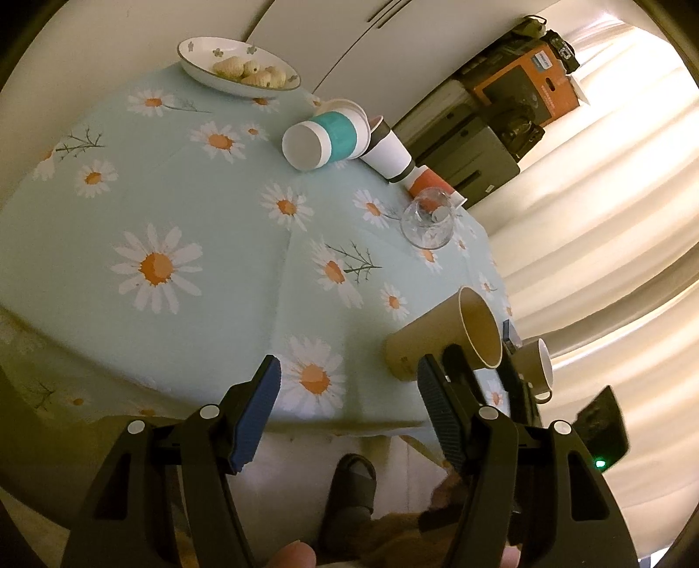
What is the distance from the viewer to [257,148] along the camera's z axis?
24.8 centimetres

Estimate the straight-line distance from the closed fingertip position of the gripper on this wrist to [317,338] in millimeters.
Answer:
76

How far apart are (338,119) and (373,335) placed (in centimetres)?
23.6

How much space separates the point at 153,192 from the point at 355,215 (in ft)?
0.710

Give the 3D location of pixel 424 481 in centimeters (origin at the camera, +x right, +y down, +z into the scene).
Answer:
(24.1, 61.7, 69.9)

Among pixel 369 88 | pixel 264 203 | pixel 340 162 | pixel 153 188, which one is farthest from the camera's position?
pixel 369 88

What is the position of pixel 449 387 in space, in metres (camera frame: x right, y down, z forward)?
(0.037, 0.036, 0.093)

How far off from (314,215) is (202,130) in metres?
0.154

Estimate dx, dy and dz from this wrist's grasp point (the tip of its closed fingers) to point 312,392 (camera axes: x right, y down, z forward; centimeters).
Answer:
(-2.7, 3.5, 4.9)

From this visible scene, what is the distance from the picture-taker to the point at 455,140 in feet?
3.340

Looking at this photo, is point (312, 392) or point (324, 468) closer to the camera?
point (312, 392)

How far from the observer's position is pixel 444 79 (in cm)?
108.2

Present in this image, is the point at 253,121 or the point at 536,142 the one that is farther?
the point at 536,142

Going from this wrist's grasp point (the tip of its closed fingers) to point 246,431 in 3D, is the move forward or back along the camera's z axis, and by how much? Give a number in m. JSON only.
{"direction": "back", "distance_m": 0.058}

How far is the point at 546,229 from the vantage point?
3.029ft

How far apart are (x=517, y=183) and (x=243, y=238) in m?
1.357

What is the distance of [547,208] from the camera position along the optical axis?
0.928 m

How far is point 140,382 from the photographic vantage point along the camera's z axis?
0.113m

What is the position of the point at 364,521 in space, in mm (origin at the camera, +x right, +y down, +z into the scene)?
(29, 489, 423)

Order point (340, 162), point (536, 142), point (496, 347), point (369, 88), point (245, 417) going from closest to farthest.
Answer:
point (245, 417), point (496, 347), point (340, 162), point (536, 142), point (369, 88)

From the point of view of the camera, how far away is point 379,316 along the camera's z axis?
25.7 centimetres

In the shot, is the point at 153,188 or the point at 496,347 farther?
the point at 496,347

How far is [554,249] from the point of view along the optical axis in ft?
2.877

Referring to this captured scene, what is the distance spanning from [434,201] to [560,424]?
368mm

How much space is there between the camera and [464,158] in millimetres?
1031

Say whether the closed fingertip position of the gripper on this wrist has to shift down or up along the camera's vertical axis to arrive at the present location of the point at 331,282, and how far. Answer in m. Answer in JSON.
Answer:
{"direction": "up", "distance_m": 0.044}

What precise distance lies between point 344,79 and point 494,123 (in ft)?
2.674
